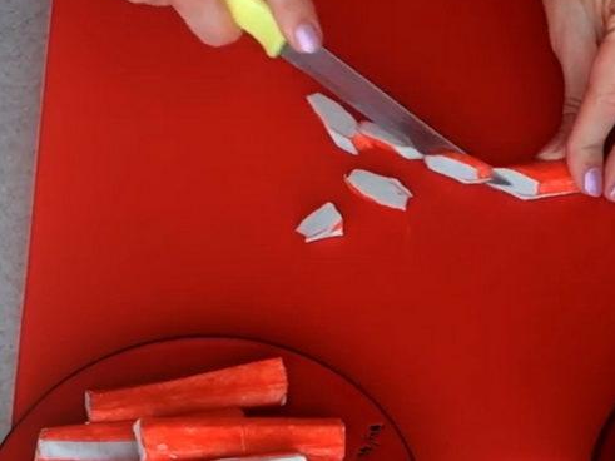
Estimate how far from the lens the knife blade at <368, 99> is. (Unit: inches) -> Roughly 31 inches
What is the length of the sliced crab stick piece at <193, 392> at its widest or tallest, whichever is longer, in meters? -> Roughly 0.08 meters
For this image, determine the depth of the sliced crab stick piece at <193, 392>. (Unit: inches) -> Roughly 29 inches
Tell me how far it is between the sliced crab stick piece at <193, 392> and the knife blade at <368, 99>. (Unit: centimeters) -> Roughly 15 centimeters
